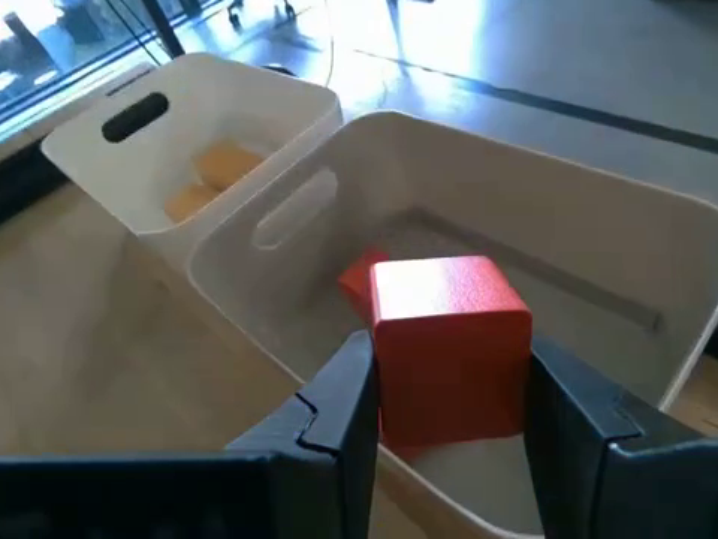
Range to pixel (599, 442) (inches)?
The depth is 2.4 in.
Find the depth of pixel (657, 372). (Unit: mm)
Its depth is about 208 mm.
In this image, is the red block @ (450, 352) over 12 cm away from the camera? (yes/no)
No
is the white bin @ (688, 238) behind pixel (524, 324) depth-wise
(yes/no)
Yes
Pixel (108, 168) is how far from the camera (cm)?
That's 38.8 cm.
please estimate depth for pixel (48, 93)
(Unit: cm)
It's 347.4 cm away.
